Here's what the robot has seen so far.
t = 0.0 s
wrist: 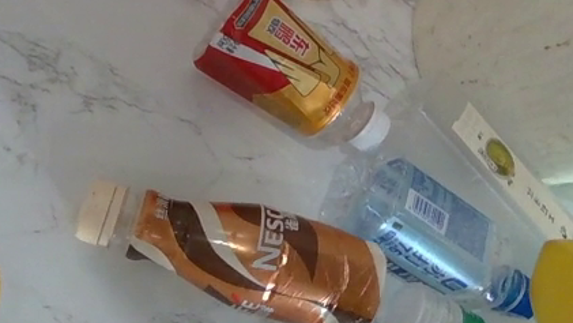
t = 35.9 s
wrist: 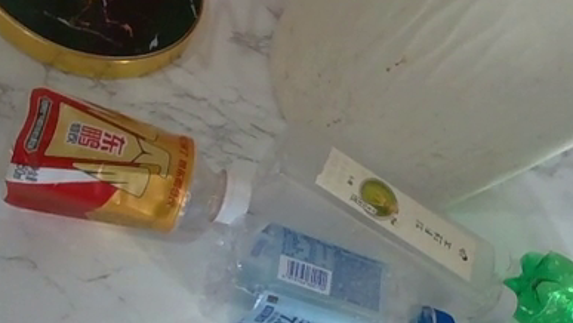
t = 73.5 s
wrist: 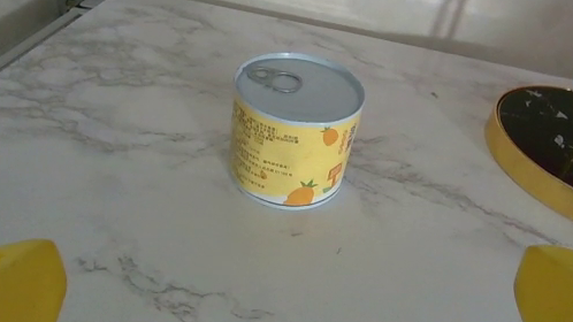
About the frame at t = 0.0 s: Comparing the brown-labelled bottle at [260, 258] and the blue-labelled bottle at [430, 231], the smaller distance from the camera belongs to the brown-labelled bottle.
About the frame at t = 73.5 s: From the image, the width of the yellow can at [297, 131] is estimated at 0.07 meters.
